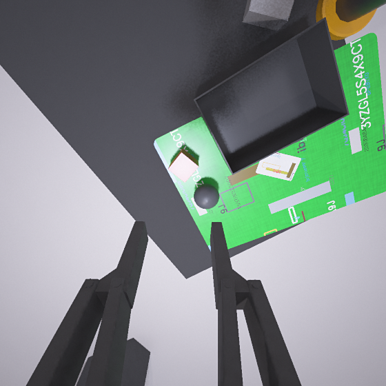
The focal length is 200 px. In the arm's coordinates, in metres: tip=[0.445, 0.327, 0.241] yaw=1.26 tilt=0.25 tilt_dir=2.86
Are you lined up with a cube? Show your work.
Cube: at (183, 165)
Going straight down, the gripper lands at: (188, 153)
Offset right in the picture ~ -0.009 m
Offset up in the picture ~ -0.017 m
Picture right, in the arm's axes = (cos(yaw), sin(yaw)) = (cos(1.26), sin(1.26)) = (0.306, 0.952)
Picture up, in the arm's axes = (-sin(yaw), cos(yaw)) = (-0.952, 0.306)
Move = offset right * picture right + offset up * picture up = -0.009 * (0.306, 0.952) + (-0.017) * (-0.952, 0.306) = (0.013, -0.014) m
Target = tip + move = (0.445, 0.327) + (0.013, -0.014) = (0.458, 0.313) m
Length of the move = sqrt(0.013**2 + (-0.014)**2) = 0.019 m
Lined up (within 0.02 m)? 0.019 < 0.02, so yes
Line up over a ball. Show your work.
Ball: at (206, 196)
Going straight down, the gripper lands at: (188, 153)
Offset right in the picture ~ 0.037 m
Offset up in the picture ~ -0.077 m
Picture right, in the arm's axes = (cos(yaw), sin(yaw)) = (cos(1.26), sin(1.26)) = (0.306, 0.952)
Picture up, in the arm's axes = (-sin(yaw), cos(yaw)) = (-0.952, 0.306)
Move = offset right * picture right + offset up * picture up = 0.037 * (0.306, 0.952) + (-0.077) * (-0.952, 0.306) = (0.085, 0.012) m
Target = tip + move = (0.445, 0.327) + (0.085, 0.012) = (0.530, 0.339) m
Length of the move = sqrt(0.085**2 + 0.012**2) = 0.086 m
Lined up before the move (within 0.02 m)? 0.086 >= 0.02, so no
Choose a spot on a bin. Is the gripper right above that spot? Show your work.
Bin: at (275, 99)
Going straight down, the gripper lands at: (188, 153)
Offset right in the picture ~ 0.168 m
Offset up in the picture ~ 0.107 m
Picture right, in the arm's axes = (cos(yaw), sin(yaw)) = (cos(1.26), sin(1.26)) = (0.306, 0.952)
Picture up, in the arm's axes = (-sin(yaw), cos(yaw)) = (-0.952, 0.306)
Move = offset right * picture right + offset up * picture up = 0.168 * (0.306, 0.952) + 0.107 * (-0.952, 0.306) = (-0.050, 0.193) m
Target = tip + move = (0.445, 0.327) + (-0.050, 0.193) = (0.395, 0.520) m
Length of the move = sqrt((-0.050)**2 + 0.193**2) = 0.199 m
Lined up (within 0.02 m)? 0.199 >= 0.02, so no
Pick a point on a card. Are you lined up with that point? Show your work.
Card: at (278, 166)
Going straight down, the gripper lands at: (188, 153)
Offset right in the picture ~ 0.199 m
Offset up in the picture ~ -0.027 m
Picture right, in the arm's axes = (cos(yaw), sin(yaw)) = (cos(1.26), sin(1.26)) = (0.306, 0.952)
Picture up, in the arm's axes = (-sin(yaw), cos(yaw)) = (-0.952, 0.306)
Move = offset right * picture right + offset up * picture up = 0.199 * (0.306, 0.952) + (-0.027) * (-0.952, 0.306) = (0.087, 0.181) m
Target = tip + move = (0.445, 0.327) + (0.087, 0.181) = (0.532, 0.508) m
Length of the move = sqrt(0.087**2 + 0.181**2) = 0.201 m
Lined up (within 0.02 m)? 0.201 >= 0.02, so no
